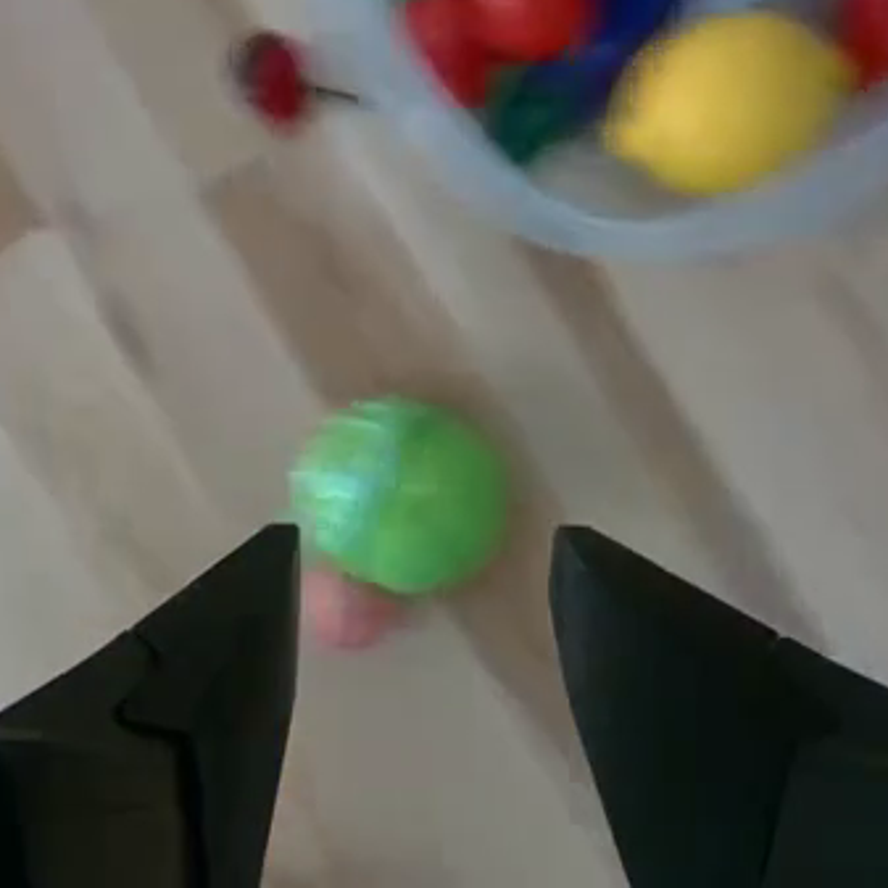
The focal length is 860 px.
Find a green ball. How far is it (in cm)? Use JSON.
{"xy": [399, 491], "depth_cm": 20.6}
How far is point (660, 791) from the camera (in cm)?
7.7
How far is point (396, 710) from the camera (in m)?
0.246
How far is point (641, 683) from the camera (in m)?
0.080
